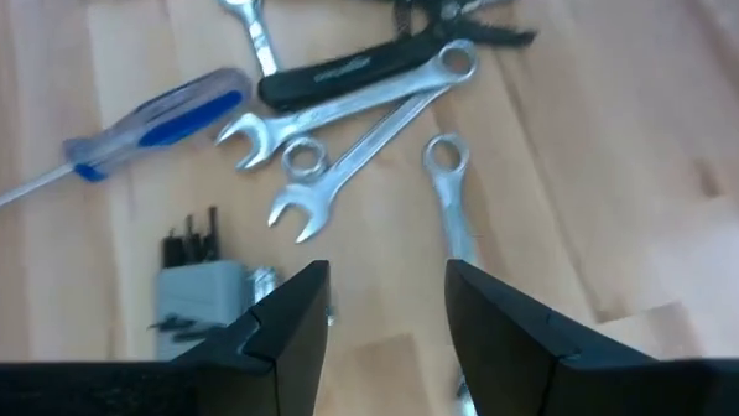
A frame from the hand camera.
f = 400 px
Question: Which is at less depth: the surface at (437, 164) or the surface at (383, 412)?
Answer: The surface at (383, 412).

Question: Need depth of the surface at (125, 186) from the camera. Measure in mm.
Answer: Roughly 208 millimetres.

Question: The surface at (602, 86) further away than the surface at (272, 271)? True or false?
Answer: True.

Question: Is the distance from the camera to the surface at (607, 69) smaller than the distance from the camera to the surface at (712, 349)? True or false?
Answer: False.

